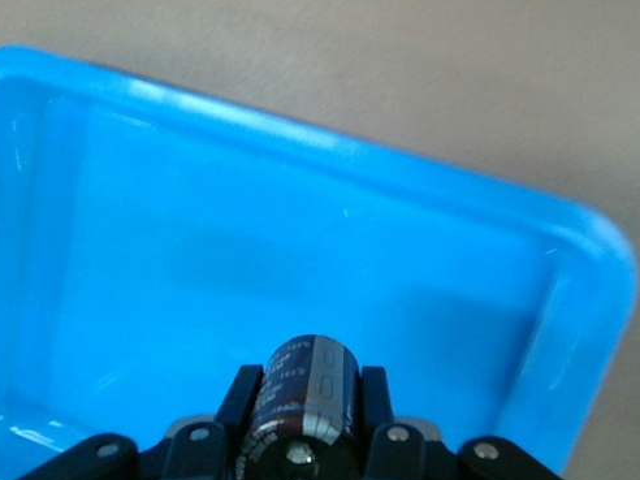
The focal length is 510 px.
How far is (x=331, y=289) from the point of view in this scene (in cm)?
26.3

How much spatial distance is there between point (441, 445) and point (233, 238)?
172 mm

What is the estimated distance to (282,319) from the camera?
0.273m

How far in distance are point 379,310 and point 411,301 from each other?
0.017m

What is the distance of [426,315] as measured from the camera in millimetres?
254

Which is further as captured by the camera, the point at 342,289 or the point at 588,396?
the point at 342,289

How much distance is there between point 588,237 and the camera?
199mm

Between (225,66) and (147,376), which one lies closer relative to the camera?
(225,66)

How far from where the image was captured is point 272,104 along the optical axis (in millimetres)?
250

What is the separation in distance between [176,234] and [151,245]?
17 mm

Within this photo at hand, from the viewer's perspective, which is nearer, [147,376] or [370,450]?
[370,450]

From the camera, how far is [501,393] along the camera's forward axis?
0.253m

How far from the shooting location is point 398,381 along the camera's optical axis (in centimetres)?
26.5

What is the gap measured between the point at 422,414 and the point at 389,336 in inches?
1.81

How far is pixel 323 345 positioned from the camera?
0.521 feet

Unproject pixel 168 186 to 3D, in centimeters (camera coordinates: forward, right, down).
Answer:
(27.2, -8.1, -2.9)

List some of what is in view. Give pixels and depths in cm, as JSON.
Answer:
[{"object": "blue tray", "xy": [288, 243], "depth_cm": 26.3}, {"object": "capacitor", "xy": [303, 413], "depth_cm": 12.2}]

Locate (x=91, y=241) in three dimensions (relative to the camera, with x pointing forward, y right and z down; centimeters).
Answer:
(29.0, -12.9, 0.1)
